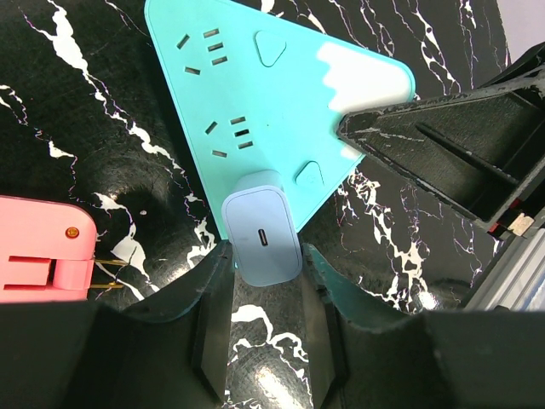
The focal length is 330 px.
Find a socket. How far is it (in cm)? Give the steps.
Position in the image: (264, 87)
Edge pixels: (184, 128), (389, 58)
Size in pixels = √((389 − 184)² + (128 − 58)²) = 217 px
Physical size ≈ 10.5 cm
Depth = focal length × physical size / size in pixels = 330 × 10.5 / 217 = 16.0 cm
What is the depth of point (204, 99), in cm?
16.2
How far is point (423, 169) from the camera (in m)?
0.16
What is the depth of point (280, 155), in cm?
16.7
